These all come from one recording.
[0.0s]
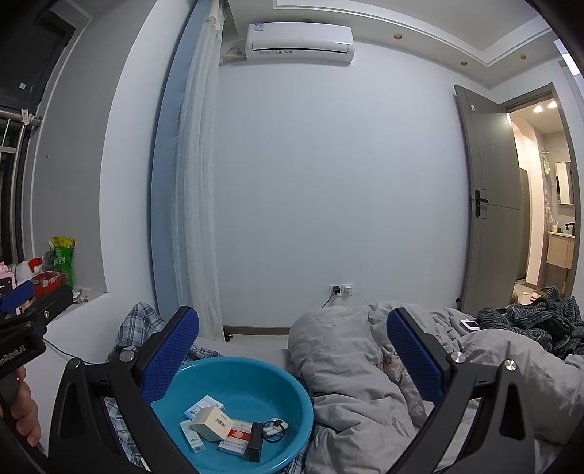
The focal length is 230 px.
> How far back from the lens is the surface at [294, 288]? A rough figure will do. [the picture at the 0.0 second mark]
1.5 m
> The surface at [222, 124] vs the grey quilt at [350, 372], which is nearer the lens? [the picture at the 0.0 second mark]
the grey quilt at [350, 372]
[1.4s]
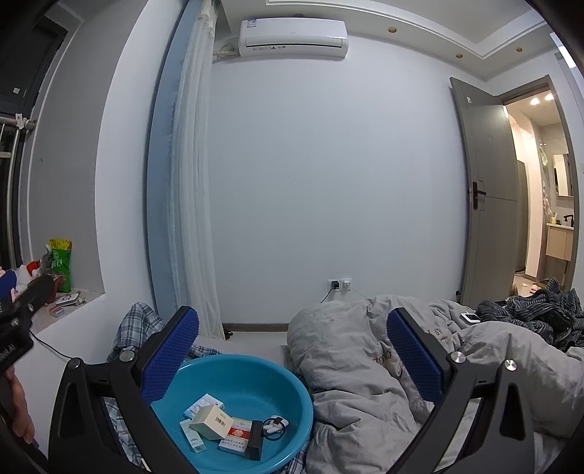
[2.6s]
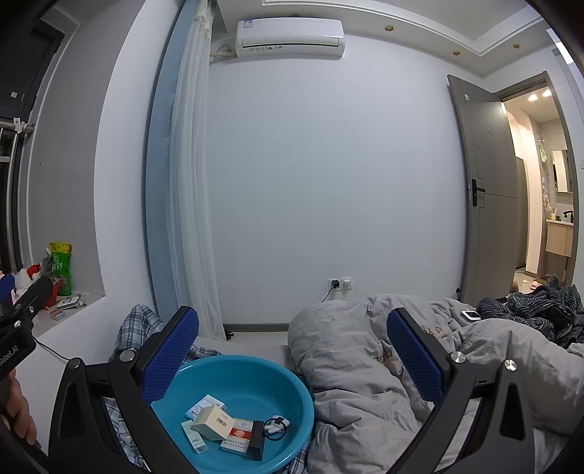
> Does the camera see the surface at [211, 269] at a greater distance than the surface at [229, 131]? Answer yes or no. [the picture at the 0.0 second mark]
no
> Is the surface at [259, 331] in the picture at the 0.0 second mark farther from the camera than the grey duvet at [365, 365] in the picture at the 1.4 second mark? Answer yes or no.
yes
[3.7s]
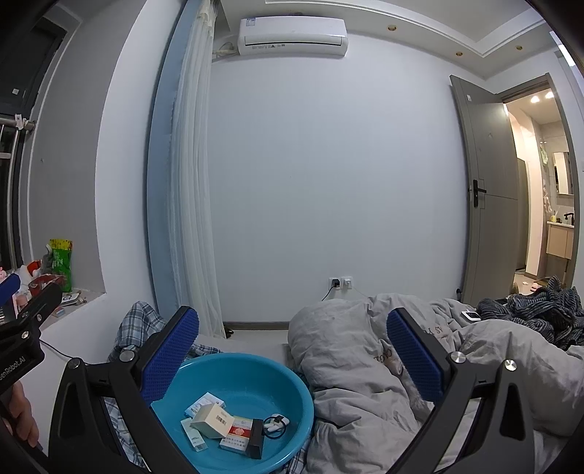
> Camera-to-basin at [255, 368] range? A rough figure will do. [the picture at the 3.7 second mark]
0.5 m
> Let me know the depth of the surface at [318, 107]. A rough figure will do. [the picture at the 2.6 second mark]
1.4 m
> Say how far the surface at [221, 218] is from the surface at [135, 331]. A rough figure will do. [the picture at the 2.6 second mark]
1.0 m
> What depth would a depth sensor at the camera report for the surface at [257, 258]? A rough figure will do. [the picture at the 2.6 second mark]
1.5 m
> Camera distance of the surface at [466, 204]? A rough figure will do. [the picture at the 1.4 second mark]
1.5 m
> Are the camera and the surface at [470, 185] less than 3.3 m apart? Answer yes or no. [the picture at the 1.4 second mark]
yes
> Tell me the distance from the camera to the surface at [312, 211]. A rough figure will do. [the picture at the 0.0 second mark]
1.5 m
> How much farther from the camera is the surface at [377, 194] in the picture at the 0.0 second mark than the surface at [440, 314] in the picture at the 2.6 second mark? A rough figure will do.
0.9 m
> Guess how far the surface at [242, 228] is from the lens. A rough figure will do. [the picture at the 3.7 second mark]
1.5 m
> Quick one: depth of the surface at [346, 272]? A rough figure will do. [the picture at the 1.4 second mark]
1.5 m
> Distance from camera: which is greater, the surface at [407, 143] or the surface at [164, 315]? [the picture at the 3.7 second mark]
the surface at [407, 143]
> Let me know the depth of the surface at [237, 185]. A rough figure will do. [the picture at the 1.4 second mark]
1.4 m
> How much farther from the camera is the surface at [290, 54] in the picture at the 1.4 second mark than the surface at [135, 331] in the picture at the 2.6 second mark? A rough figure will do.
0.8 m
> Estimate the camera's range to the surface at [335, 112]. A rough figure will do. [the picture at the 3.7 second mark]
1.4 m
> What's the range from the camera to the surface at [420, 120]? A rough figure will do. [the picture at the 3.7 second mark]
1.4 m
